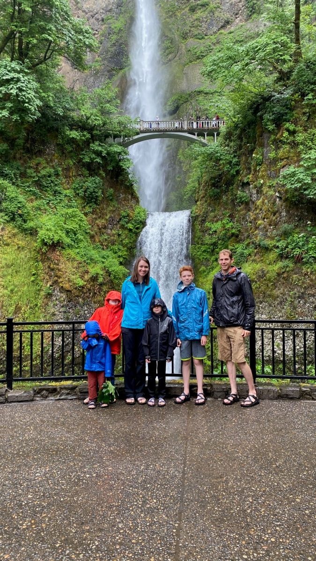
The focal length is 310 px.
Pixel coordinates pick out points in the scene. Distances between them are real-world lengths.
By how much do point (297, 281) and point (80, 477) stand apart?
9.99m

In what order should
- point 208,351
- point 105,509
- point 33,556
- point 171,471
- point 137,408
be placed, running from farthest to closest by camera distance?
1. point 208,351
2. point 137,408
3. point 171,471
4. point 105,509
5. point 33,556

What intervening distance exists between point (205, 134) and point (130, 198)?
825 cm

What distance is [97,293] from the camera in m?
13.9

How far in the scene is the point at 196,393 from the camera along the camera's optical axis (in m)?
4.91

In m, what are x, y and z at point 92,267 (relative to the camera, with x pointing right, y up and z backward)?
(-2.97, 0.58, -14.11)

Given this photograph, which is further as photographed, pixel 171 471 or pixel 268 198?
pixel 268 198

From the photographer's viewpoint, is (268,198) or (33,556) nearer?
(33,556)

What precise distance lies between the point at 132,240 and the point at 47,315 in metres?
7.06

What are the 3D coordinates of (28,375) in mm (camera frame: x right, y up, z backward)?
(-4823, -3556, -11641)

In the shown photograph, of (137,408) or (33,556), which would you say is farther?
(137,408)

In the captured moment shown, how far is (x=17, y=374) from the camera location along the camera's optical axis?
36.9 ft

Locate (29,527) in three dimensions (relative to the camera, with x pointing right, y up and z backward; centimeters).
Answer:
(-95, -183, -230)

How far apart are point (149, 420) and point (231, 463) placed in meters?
1.30

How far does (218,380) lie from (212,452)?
1958 millimetres

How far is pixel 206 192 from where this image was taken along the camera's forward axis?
17.2 meters

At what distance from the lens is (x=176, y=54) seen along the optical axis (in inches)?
1385

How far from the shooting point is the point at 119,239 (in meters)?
17.5

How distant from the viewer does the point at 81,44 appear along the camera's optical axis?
15953mm

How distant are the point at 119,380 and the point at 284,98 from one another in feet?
42.9

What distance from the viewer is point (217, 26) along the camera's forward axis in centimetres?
3359

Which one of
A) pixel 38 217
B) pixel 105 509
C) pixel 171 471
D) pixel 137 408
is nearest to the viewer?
pixel 105 509

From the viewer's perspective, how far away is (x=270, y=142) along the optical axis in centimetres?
1298
